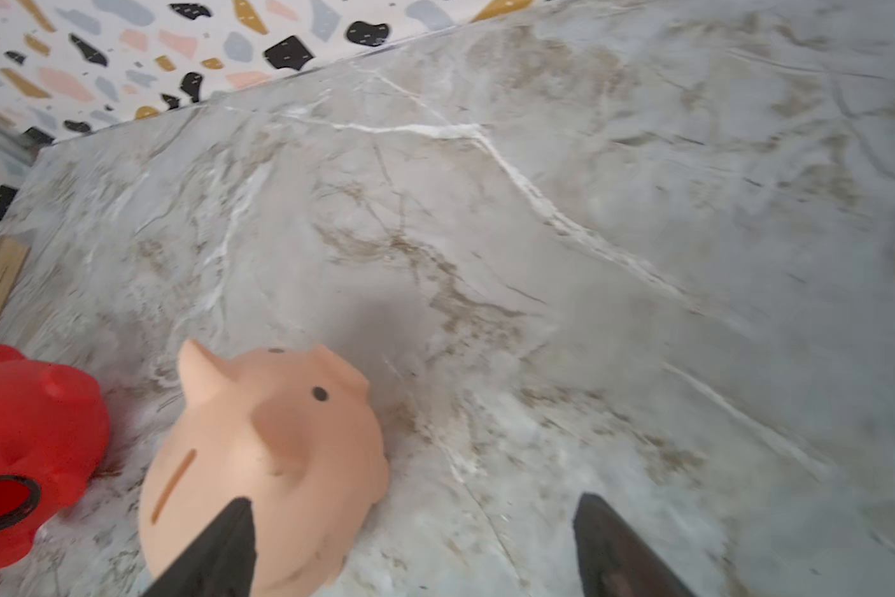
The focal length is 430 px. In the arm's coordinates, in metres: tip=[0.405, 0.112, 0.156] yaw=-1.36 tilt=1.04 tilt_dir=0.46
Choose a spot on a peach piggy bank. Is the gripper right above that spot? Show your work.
Peach piggy bank: at (269, 458)
Going straight down, the gripper lands at: (529, 532)
Error right in the image: about -0.076 m
Error up in the image: about 0.020 m
Image right, in the arm's axes = (cos(yaw), sin(yaw)) = (cos(-1.36), sin(-1.36)) = (0.209, -0.978)
Image up, in the arm's axes = (-sin(yaw), cos(yaw)) = (0.978, 0.209)
Move = error right * image right + error up * image up = -0.076 * (0.209, -0.978) + 0.020 * (0.978, 0.209) = (0.004, 0.079) m
Goal = tip + move = (0.405, 0.112) + (0.004, 0.079) = (0.409, 0.191) m
Distance to move = sqrt(0.004^2 + 0.079^2) = 0.079 m
Lined up (within 0.02 m)? 0.079 >= 0.02, so no
